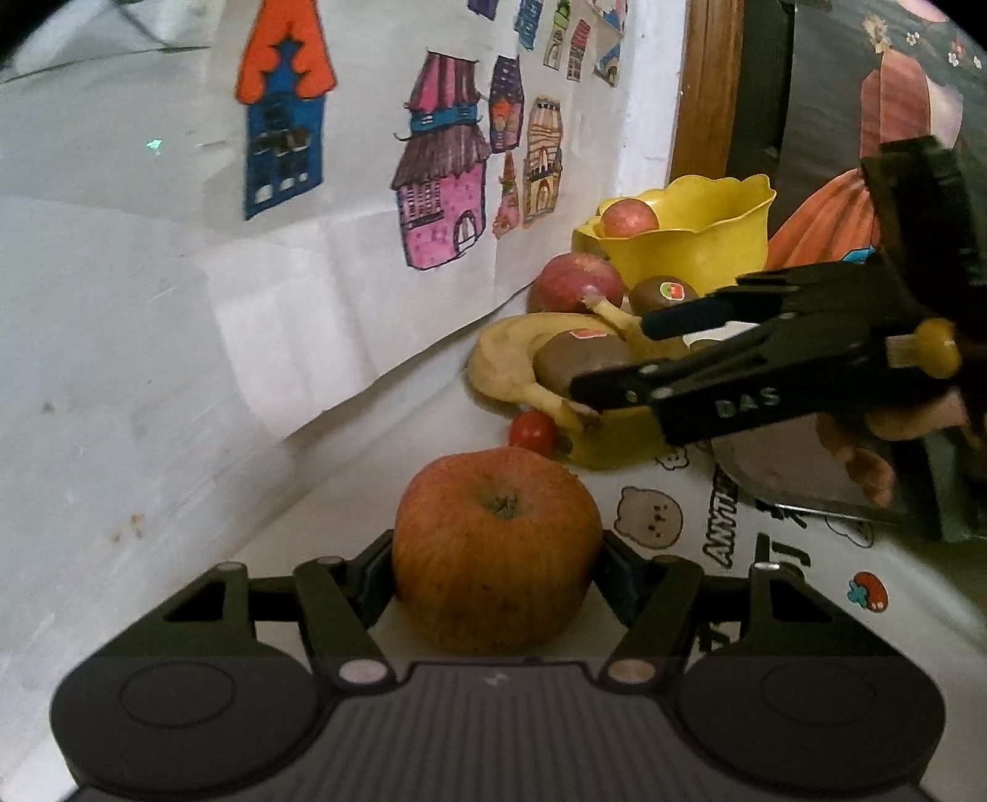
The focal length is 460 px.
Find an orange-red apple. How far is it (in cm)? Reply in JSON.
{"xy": [497, 549], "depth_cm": 11.1}
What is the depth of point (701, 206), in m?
0.47
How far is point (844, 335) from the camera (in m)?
0.12
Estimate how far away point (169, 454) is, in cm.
12.1
